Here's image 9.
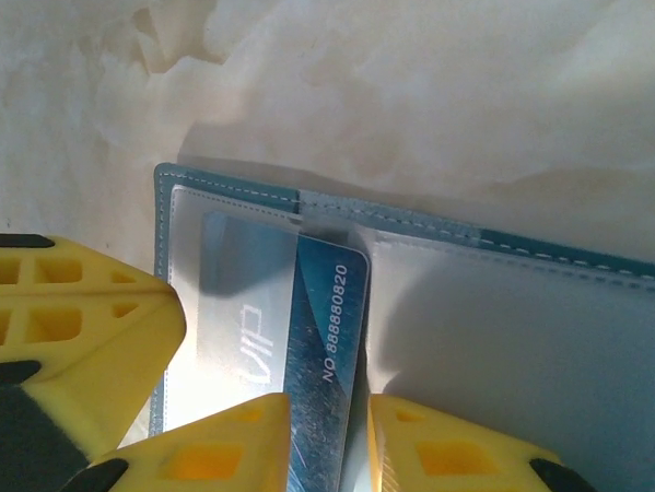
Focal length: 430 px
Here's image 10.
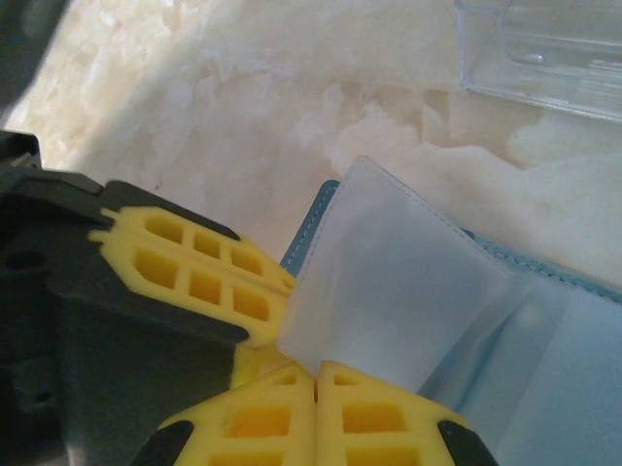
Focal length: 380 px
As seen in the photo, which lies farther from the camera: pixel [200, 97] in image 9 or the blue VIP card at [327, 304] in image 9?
Pixel [200, 97] in image 9
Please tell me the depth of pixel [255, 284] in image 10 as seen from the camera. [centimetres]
10.0 centimetres
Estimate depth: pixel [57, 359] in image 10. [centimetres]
7.3 centimetres
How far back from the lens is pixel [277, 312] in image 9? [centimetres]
11.3 centimetres
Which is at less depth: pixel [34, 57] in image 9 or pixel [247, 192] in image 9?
Pixel [247, 192] in image 9
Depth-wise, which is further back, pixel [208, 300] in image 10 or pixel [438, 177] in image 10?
Pixel [438, 177] in image 10
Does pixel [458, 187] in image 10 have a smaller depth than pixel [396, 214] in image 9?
No
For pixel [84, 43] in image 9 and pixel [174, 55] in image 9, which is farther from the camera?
Pixel [84, 43] in image 9
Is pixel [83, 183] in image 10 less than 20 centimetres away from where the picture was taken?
Yes
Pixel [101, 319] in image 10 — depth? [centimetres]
6.7 centimetres
